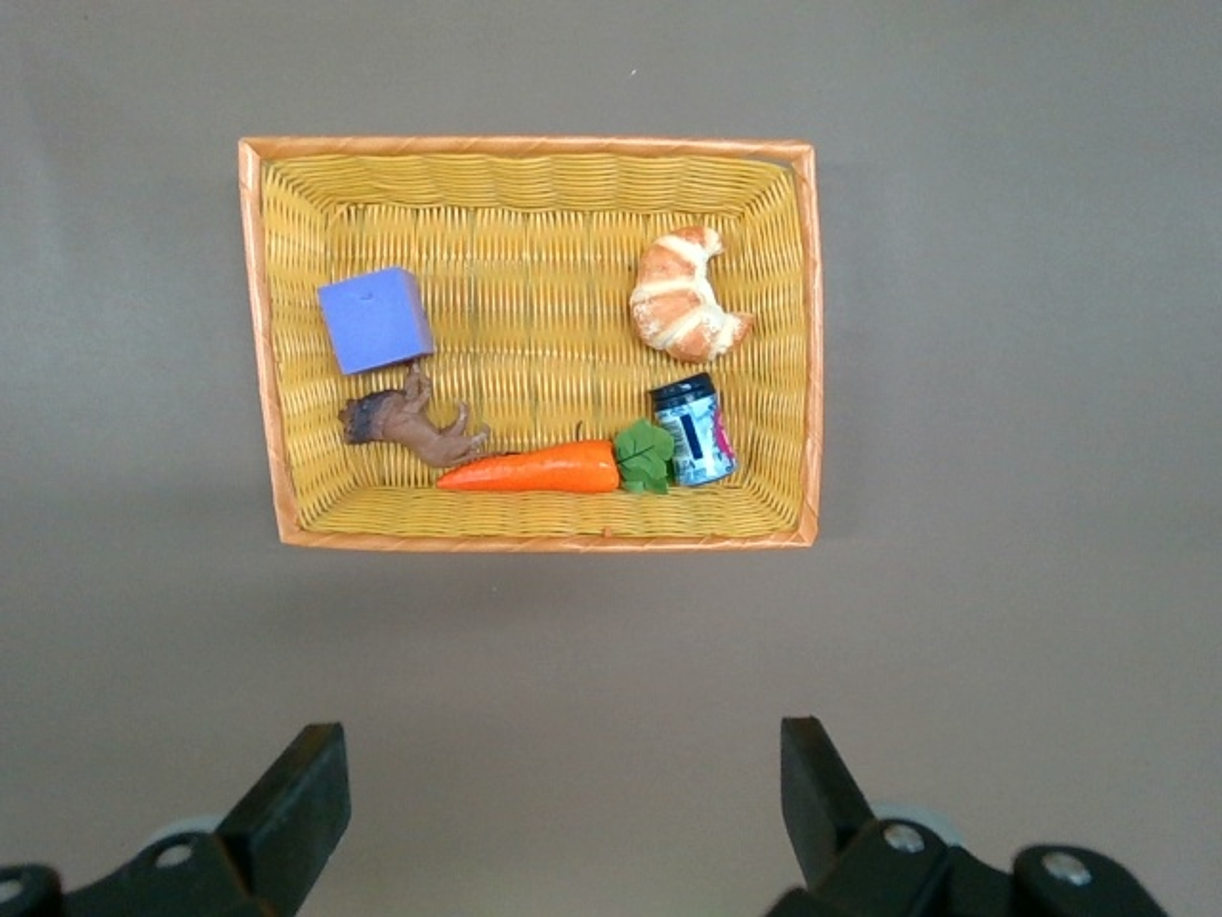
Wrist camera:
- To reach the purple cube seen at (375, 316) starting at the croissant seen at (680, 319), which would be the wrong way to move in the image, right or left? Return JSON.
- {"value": "right"}
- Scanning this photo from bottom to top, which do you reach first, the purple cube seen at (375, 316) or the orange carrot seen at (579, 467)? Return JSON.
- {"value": "the orange carrot"}
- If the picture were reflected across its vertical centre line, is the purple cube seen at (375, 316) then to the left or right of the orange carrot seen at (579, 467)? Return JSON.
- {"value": "right"}
